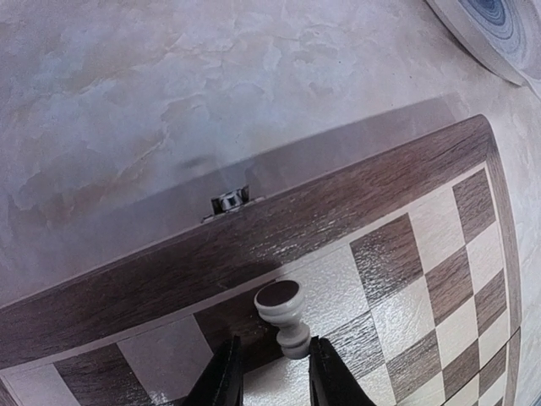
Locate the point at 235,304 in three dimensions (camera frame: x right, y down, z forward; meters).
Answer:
(-0.012, 0.035, 0.097)

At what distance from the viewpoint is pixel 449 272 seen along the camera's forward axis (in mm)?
121

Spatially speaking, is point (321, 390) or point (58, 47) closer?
point (321, 390)

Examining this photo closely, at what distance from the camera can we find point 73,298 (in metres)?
0.083

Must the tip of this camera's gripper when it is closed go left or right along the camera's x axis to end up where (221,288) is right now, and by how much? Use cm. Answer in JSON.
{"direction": "left", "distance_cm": 1.8}

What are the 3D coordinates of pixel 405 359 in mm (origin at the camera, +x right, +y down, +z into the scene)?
(61, 72, 115)

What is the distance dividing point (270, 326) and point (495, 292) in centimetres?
13.2

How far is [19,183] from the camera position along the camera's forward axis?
0.098 m

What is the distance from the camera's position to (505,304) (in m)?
0.135

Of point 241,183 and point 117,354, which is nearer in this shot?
point 117,354

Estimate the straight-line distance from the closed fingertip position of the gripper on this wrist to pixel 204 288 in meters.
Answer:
0.033

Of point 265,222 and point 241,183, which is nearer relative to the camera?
point 265,222

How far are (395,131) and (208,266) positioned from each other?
113mm

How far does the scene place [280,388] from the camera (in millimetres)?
101

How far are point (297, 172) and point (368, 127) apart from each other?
1.75 inches

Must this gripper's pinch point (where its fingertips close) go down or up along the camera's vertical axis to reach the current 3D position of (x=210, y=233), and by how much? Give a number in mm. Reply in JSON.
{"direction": "up", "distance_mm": 41}

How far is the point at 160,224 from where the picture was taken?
4.52 inches

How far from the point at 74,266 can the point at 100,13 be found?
117 millimetres

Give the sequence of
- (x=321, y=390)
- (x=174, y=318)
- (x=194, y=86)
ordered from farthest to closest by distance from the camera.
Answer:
(x=194, y=86) > (x=174, y=318) > (x=321, y=390)

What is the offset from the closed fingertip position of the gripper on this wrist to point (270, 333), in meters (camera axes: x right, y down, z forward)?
(-0.002, -0.004, 0.006)

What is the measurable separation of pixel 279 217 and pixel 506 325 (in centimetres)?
16.7

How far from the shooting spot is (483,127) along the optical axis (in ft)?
0.426

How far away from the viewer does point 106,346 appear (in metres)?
0.086

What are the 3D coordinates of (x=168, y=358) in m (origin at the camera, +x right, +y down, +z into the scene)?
(-0.036, 0.054, 0.091)

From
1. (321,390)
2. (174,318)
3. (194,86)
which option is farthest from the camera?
(194,86)

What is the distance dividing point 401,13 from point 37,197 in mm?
220

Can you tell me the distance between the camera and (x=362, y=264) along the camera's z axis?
0.109 meters
